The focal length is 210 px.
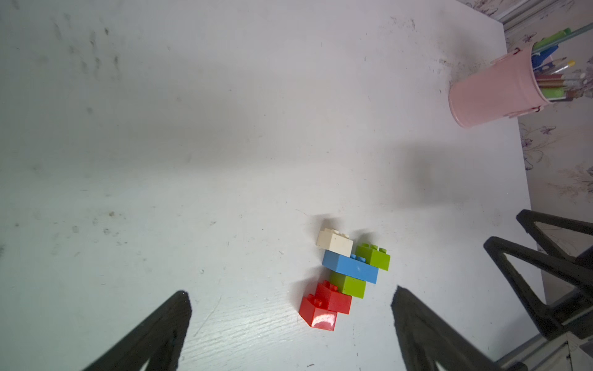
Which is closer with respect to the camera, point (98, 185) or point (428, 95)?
point (98, 185)

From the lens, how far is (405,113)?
0.354m

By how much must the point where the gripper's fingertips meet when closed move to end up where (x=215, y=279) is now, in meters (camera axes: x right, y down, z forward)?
(-0.083, 0.044, 0.124)

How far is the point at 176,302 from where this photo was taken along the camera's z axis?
8.6 cm

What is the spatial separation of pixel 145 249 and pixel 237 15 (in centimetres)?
27.4

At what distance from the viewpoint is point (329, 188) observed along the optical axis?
0.925 ft

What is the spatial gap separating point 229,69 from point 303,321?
11.71 inches

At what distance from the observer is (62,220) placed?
0.180 metres

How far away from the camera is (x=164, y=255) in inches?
8.06

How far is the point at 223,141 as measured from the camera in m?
0.237

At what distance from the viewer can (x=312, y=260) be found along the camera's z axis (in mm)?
262

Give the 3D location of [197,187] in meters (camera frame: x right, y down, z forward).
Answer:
(-0.102, 0.004, 0.222)

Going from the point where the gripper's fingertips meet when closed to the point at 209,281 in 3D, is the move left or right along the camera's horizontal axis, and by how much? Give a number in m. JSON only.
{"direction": "left", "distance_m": 0.088}

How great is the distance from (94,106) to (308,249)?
0.263 metres

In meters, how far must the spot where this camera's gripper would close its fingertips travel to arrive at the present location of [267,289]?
0.160

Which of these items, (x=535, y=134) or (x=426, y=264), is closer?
(x=426, y=264)

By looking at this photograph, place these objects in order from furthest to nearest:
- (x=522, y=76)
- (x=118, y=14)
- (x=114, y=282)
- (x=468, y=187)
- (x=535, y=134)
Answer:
(x=535, y=134)
(x=468, y=187)
(x=522, y=76)
(x=118, y=14)
(x=114, y=282)

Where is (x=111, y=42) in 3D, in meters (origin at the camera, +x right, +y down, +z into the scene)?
(-0.183, -0.132, 0.208)

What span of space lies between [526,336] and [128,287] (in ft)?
2.334

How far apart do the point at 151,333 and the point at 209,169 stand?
175 millimetres

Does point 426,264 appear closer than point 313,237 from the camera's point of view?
No

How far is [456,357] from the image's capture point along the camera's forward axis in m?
0.060

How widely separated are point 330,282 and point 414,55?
1.307ft

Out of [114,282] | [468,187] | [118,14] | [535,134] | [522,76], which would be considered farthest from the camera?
[535,134]

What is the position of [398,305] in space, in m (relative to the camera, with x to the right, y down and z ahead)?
(0.046, 0.050, 0.090)

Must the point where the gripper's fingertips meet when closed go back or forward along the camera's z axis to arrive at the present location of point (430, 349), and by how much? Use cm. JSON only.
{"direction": "back", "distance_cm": 2.4}

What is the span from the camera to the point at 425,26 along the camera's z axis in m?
0.403
